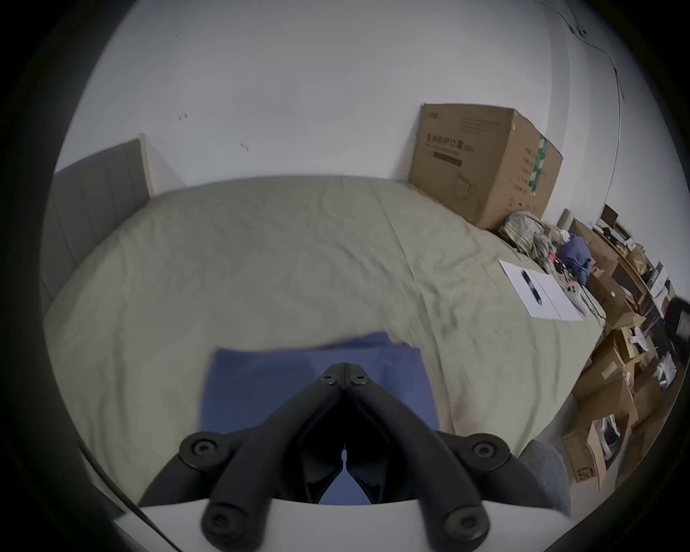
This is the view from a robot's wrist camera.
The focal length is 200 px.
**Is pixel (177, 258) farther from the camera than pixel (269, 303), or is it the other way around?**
pixel (177, 258)

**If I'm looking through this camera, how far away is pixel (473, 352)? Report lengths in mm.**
approximately 249mm

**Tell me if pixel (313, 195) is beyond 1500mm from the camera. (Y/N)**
N

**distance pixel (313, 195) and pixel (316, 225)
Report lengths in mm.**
approximately 246mm

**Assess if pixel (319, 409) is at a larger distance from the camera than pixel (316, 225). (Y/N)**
N

